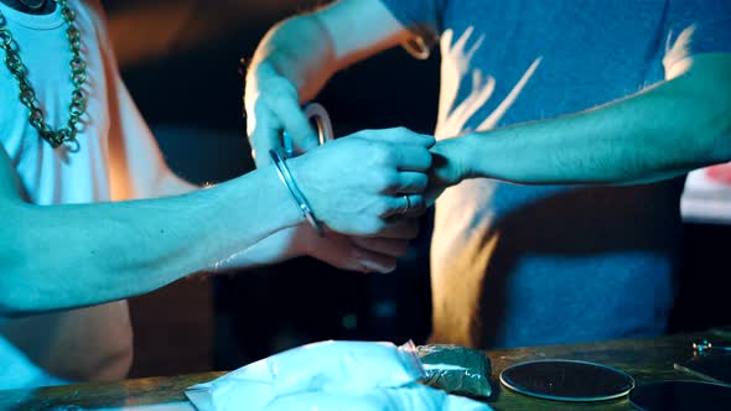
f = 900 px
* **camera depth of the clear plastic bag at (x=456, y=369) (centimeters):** 80
